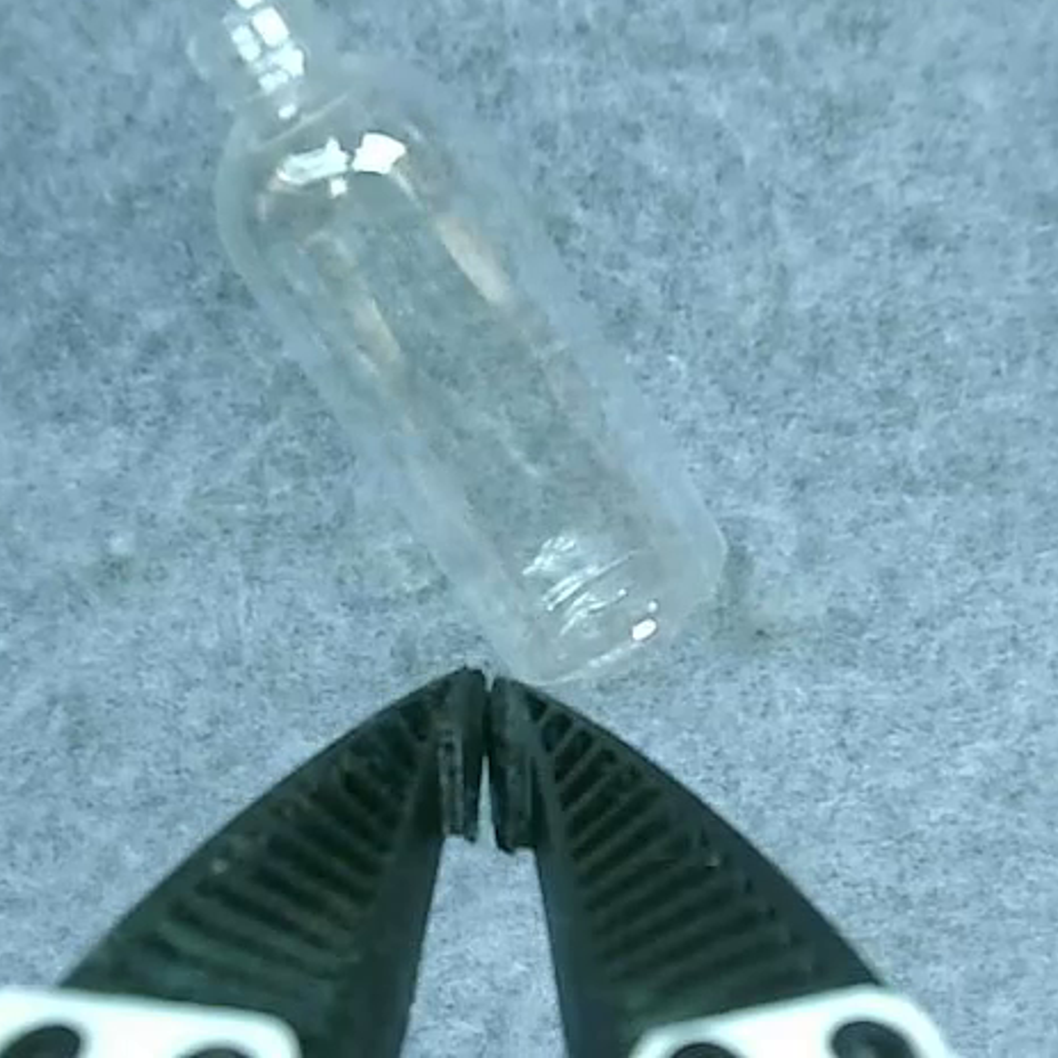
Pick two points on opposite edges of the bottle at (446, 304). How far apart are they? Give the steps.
True size ~ 4.8 cm
Endpoints: (320, 390), (545, 238)
Size in pixels = sqrt((545 - 320)**2 + (390 - 238)**2) = 272 px
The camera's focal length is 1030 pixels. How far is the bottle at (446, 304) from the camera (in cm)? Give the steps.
Distance from the camera = focal length * true size / size in pixels = 1030 * 4.8 / 272 = 18.2 cm
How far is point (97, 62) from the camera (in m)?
0.17
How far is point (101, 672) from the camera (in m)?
0.20
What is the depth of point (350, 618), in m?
0.20
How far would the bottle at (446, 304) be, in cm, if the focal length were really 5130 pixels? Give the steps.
Distance from the camera = focal length * true size / size in pixels = 5130 * 4.8 / 272 = 90.5 cm
